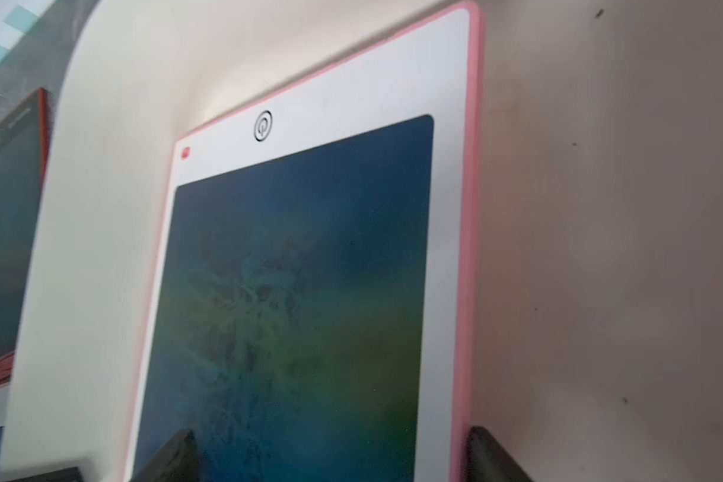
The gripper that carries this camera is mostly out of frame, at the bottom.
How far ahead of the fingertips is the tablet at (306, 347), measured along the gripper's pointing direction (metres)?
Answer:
approximately 0.036 m
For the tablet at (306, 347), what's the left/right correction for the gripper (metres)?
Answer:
0.009 m left
